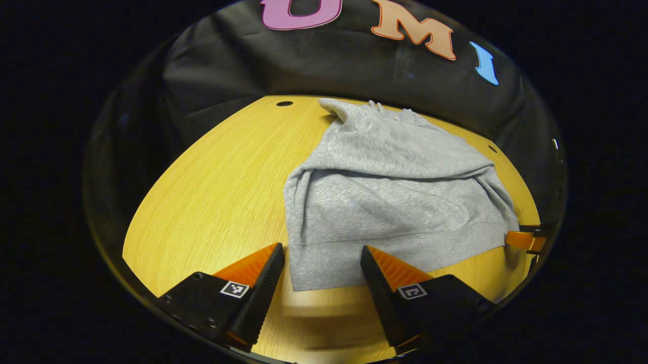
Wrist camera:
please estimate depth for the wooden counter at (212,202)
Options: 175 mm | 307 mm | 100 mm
175 mm
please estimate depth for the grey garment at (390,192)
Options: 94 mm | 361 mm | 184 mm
184 mm
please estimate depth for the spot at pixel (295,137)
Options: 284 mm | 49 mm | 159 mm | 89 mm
284 mm
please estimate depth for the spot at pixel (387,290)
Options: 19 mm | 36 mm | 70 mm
70 mm
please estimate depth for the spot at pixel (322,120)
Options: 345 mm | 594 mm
345 mm
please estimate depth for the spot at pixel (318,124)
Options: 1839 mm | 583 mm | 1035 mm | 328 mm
328 mm
